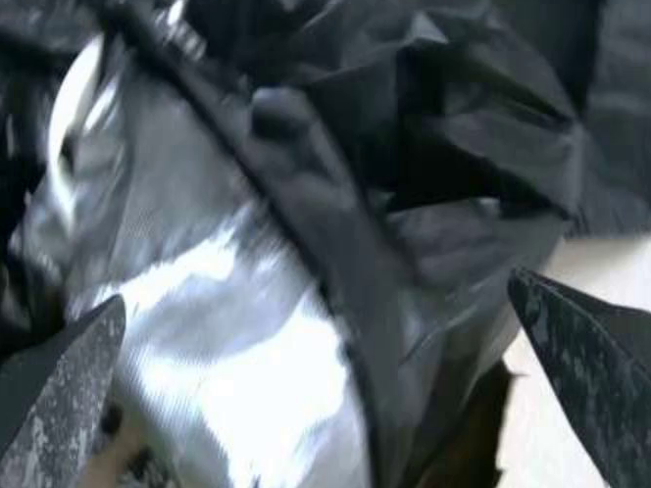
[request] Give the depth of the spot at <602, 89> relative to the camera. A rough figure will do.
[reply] Maybe 41 centimetres.
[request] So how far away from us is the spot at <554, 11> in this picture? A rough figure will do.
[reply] Close to 43 centimetres.
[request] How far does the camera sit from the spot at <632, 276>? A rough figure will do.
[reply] I'd say 45 centimetres.
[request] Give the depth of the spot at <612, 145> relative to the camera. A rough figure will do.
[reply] Approximately 42 centimetres.
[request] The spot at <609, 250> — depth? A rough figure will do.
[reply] Somewhere near 46 centimetres.
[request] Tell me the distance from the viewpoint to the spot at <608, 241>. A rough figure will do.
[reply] Maybe 45 centimetres.
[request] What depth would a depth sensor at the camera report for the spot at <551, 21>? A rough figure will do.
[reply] Depth: 43 centimetres.
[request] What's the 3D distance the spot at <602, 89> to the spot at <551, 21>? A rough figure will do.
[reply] roughly 6 centimetres
